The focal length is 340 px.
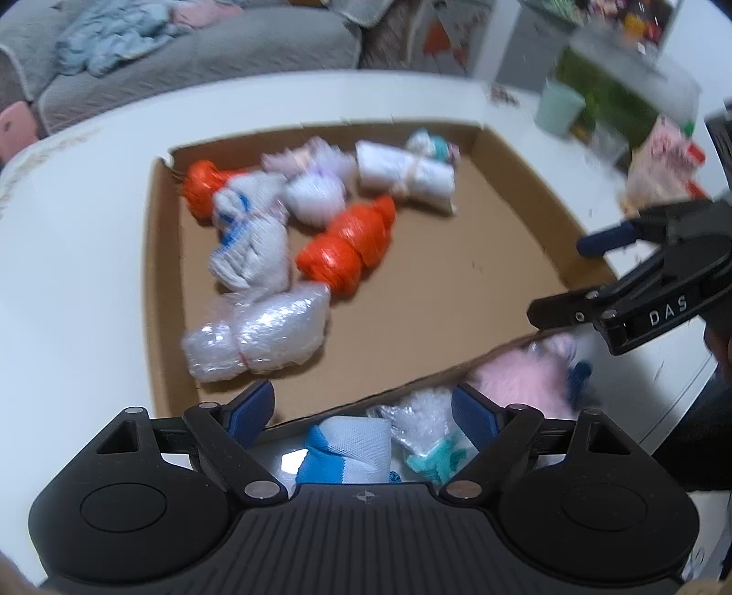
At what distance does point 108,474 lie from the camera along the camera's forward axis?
0.051m

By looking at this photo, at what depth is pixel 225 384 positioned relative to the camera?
0.597 ft

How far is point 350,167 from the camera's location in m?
0.252

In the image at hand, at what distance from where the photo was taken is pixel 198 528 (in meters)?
0.044

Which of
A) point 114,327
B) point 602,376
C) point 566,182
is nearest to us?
point 114,327

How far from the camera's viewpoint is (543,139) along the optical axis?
430 millimetres

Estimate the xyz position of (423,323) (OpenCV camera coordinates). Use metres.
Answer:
(0.036, 0.013, 0.218)

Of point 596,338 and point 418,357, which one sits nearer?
point 418,357

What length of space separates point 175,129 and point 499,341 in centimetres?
39.1

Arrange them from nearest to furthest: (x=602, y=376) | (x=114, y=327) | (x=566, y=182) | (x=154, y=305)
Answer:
(x=154, y=305) → (x=114, y=327) → (x=602, y=376) → (x=566, y=182)

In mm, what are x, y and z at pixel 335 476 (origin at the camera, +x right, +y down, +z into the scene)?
(-14, 77, 140)

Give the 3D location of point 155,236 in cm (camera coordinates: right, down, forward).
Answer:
(-12.9, -4.0, 17.8)

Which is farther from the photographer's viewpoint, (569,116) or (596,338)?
(569,116)

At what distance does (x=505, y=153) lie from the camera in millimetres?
298

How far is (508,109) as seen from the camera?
1.531ft

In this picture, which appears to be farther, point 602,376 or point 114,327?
point 602,376

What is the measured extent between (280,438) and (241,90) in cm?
42.4

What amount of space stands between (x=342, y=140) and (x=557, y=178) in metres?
0.279

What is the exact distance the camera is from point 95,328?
0.592ft

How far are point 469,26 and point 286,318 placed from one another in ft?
4.857

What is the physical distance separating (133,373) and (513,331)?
0.832 ft

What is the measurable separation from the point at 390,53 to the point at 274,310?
44.69 inches

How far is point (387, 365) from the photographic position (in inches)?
7.82
